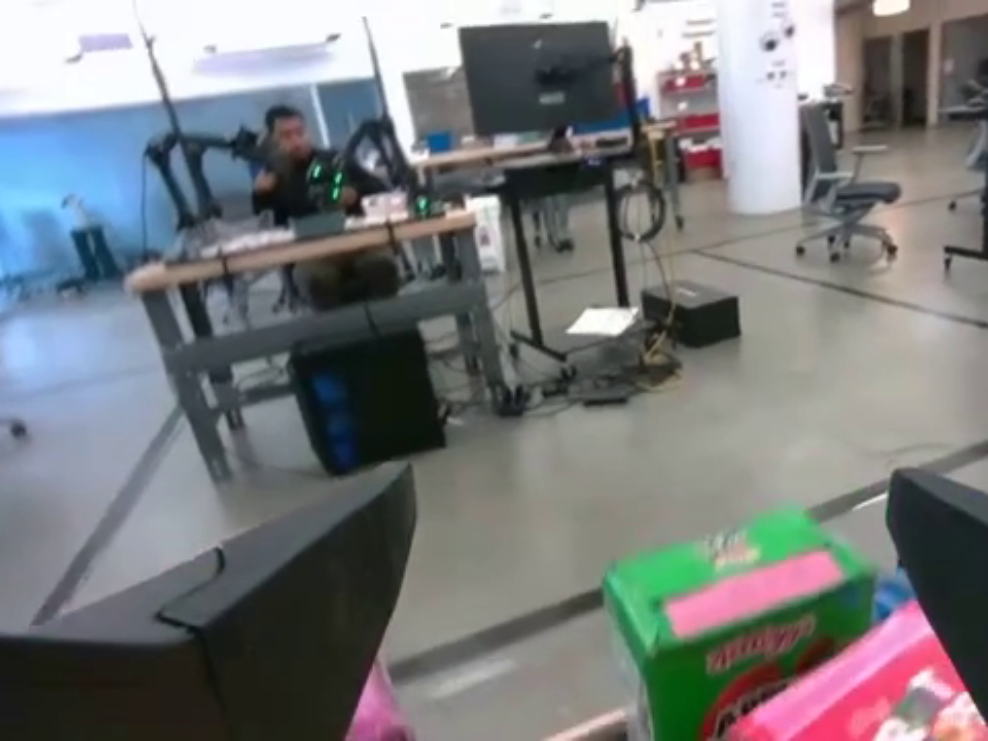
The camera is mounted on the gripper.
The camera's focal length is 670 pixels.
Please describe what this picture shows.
The picture shows a spacious indoor workspace in which a person sits behind a workbench fitted with black robotic arms, near a monitor and office chairs, while dark gripper jaws and green and pink packages appear in the foreground.
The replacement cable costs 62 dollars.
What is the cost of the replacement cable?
The replacement cable costs 62 dollars.
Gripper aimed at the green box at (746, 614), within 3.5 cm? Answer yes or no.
No.
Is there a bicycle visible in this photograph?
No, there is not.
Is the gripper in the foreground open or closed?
The gripper is open.
